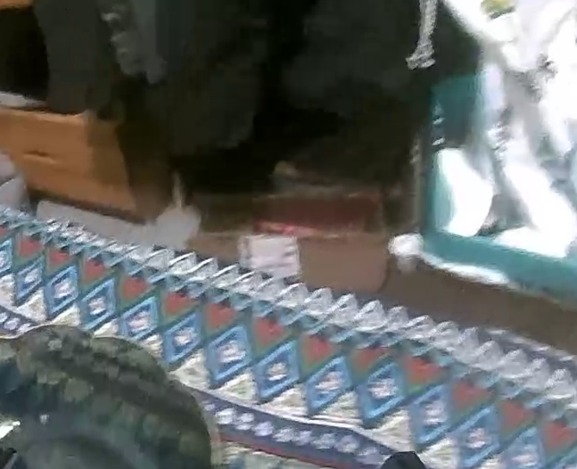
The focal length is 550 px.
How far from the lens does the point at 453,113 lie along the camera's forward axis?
57.9 cm

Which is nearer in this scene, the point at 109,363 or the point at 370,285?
the point at 109,363

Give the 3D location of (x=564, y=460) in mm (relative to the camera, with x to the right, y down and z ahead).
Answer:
(186, 136, 304)

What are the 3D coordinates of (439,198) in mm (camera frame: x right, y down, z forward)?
(138, -35, 493)

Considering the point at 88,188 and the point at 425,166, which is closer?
the point at 425,166

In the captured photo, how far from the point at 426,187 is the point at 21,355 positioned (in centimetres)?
39.3

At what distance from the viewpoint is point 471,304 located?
505 mm

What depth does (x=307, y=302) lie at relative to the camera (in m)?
0.373

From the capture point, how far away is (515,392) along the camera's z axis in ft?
1.068

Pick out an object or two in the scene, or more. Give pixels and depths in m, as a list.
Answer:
- bowl (136, 384): 0.314 m
- teal bin (564, 268): 0.448 m

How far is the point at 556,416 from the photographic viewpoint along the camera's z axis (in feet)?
1.041

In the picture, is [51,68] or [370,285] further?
[370,285]

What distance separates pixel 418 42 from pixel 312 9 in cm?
15.1

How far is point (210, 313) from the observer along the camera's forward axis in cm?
37.5

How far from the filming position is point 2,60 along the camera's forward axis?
91.1cm

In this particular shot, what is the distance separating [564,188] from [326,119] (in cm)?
28.7

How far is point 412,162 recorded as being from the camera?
58.2cm

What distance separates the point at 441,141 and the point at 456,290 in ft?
0.484
